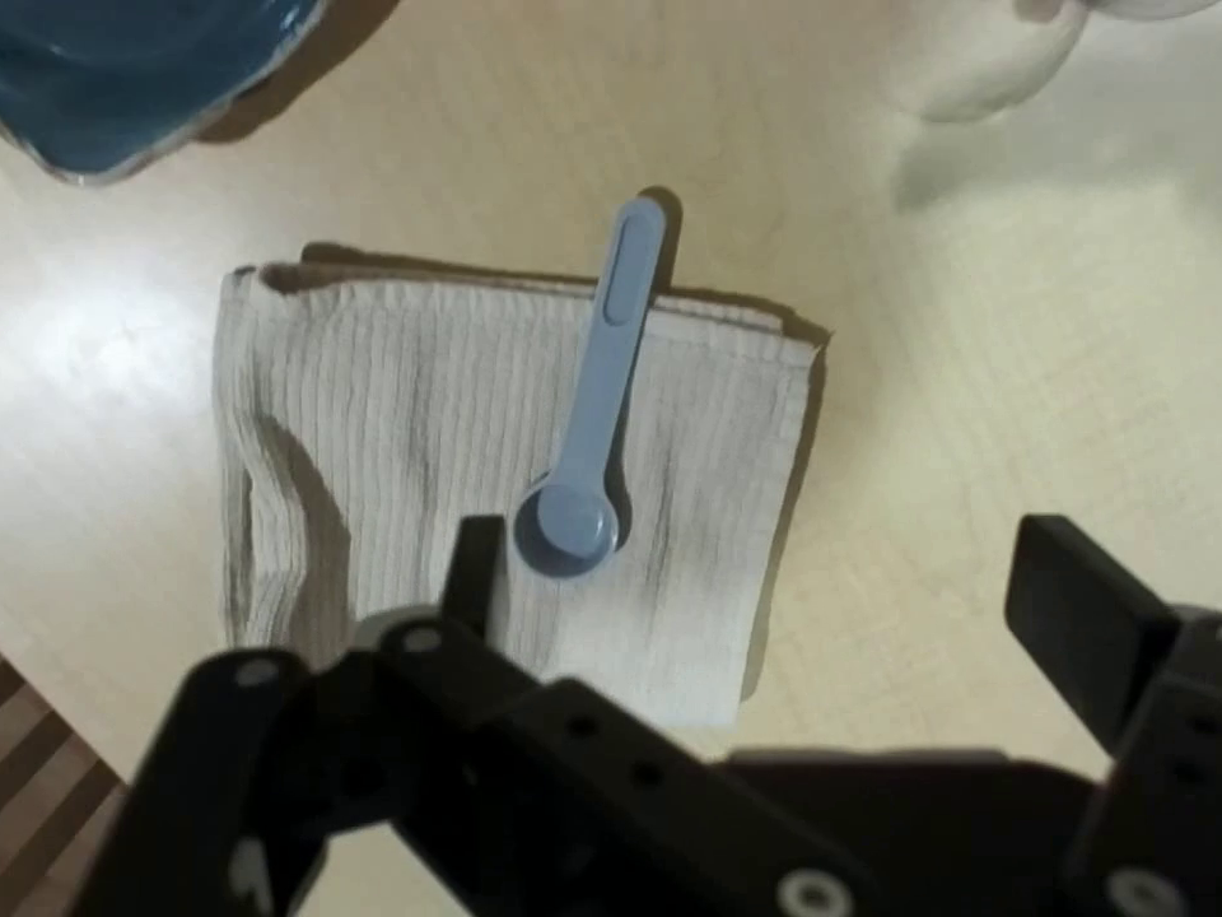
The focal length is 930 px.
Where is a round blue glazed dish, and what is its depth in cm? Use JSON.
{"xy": [102, 70], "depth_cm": 31.5}
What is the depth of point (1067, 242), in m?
0.353
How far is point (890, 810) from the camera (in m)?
0.090
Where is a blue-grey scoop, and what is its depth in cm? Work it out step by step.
Position in the image: (603, 377)
Edges: (559, 578), (616, 221)
Apparent span = √((616 − 559)² + (578 − 221)²) = 362 px
Real span ≈ 13.8 cm
Distance from the camera = focal length × real span ÷ apparent span = 930 × 13.8 ÷ 362 = 35.5 cm
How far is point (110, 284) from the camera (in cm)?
35.4
